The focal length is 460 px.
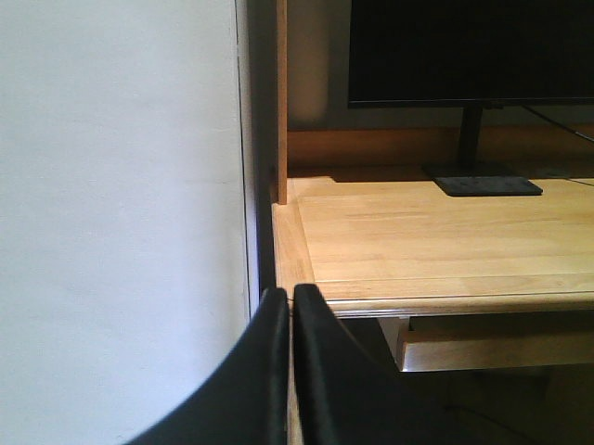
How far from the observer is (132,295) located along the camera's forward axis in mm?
845

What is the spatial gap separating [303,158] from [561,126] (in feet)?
1.885

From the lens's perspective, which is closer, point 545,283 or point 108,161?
point 545,283

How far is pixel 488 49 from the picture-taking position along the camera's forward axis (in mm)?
807

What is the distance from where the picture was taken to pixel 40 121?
2.383 feet

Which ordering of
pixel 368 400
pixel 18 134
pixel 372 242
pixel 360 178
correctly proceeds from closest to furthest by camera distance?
pixel 368 400, pixel 372 242, pixel 18 134, pixel 360 178

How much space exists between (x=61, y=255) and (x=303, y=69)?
1.957ft

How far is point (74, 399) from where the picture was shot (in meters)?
0.924

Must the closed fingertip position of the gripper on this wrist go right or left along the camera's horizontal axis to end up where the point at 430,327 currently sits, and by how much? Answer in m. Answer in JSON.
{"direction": "right", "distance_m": 0.175}

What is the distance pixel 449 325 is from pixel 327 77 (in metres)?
0.608

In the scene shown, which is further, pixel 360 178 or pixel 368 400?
pixel 360 178

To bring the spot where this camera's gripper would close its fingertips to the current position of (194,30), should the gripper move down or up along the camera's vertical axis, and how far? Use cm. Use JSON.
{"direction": "up", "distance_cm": 28.5}

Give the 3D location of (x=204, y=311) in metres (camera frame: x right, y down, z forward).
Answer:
(-0.157, 0.205, 0.866)

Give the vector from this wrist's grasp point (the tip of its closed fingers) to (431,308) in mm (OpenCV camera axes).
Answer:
(163, 92, 409)

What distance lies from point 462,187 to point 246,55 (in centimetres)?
45.5

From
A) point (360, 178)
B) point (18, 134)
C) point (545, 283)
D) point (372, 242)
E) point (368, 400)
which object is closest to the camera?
point (368, 400)

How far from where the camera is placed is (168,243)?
2.660ft

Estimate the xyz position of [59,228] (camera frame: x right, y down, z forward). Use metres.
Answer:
(-0.391, 0.045, 0.793)

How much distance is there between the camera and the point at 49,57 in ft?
2.267

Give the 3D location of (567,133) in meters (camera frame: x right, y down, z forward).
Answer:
(0.623, -0.152, 1.039)

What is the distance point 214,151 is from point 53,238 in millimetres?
324

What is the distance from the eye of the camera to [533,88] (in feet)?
2.768

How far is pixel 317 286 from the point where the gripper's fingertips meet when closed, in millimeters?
441

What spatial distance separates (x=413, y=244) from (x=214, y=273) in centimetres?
36.7

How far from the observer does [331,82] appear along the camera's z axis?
99.8cm

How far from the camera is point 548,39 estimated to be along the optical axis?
2.652 ft
